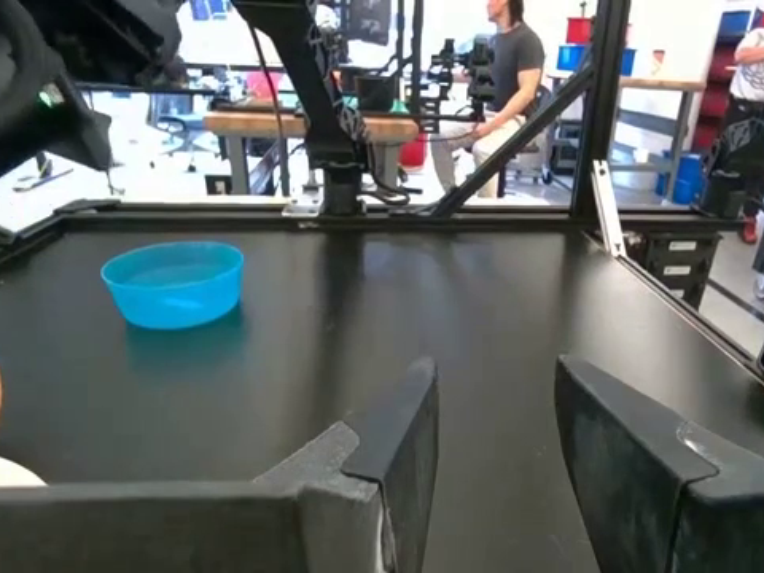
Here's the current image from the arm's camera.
Q: If we only count the gripper's forward direction, how far is the blue bowl at [166, 303] from the fingertips? Roughly is fine.
A: 13 inches
Q: To get my fingers lined up with the blue bowl at [166, 303], which way and how far do I move sideways? Roughly is fine.
A: left 10 inches
